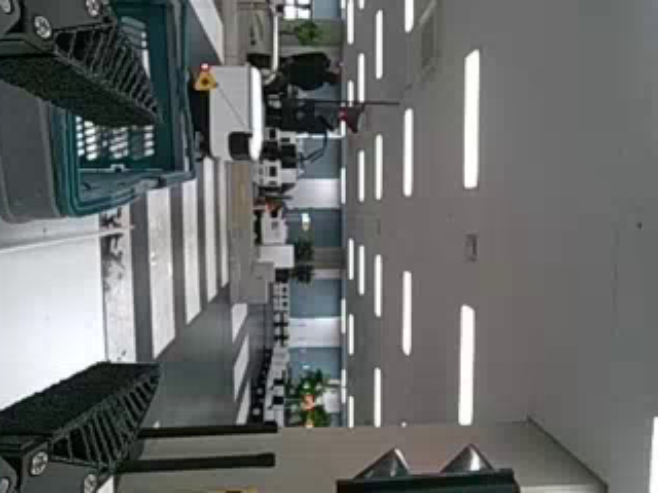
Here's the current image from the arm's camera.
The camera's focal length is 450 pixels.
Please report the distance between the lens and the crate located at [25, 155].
About 0.225 metres
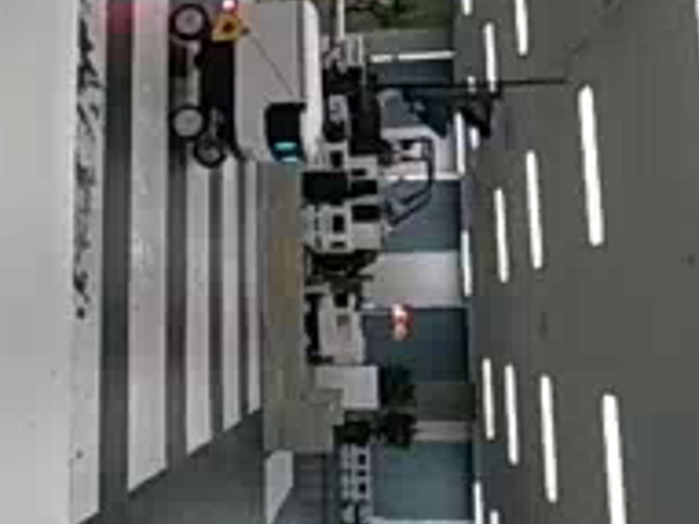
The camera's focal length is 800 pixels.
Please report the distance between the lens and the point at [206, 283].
About 4.472 metres
